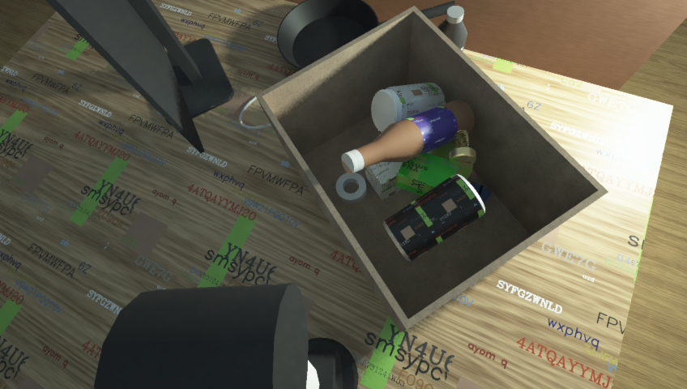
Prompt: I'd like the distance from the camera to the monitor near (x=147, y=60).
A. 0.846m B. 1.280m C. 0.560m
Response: C.

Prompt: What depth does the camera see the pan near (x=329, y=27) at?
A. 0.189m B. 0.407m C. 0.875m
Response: C.

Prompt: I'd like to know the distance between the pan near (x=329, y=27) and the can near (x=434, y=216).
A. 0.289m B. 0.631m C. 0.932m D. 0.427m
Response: B.

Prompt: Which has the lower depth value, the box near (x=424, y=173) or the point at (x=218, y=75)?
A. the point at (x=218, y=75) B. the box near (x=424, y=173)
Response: B.

